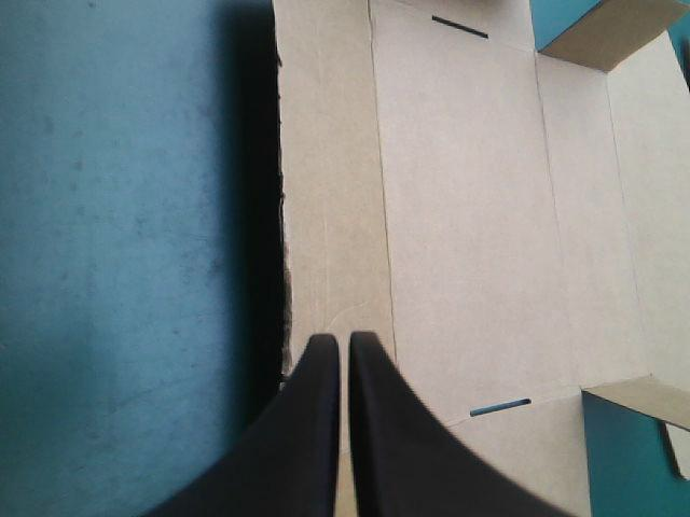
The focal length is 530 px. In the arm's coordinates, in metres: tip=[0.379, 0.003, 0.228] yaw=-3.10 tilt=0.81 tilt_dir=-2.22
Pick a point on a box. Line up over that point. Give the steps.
Box: at (464, 215)
Going straight down, the gripper lands at: (153, 370)
Offset right in the picture ≈ 0.211 m
Offset up in the picture ≈ 0.100 m
Picture right, in the arm's axes = (cos(yaw), sin(yaw)) = (cos(-3.10), sin(-3.10)) = (-0.999, -0.042)
Picture up, in the arm's axes = (-sin(yaw), cos(yaw)) = (0.042, -0.999)
Move = offset right × picture right + offset up × picture up = 0.211 × (-0.999, -0.042) + 0.100 × (0.042, -0.999) = (-0.207, -0.109) m
Target = tip + move = (0.379, 0.003) + (-0.207, -0.109) = (0.172, -0.106) m
Length of the move = √((-0.207)² + (-0.109)²) = 0.234 m
Lined up before the move (within 0.02 m)? 0.234 ≥ 0.02, so no
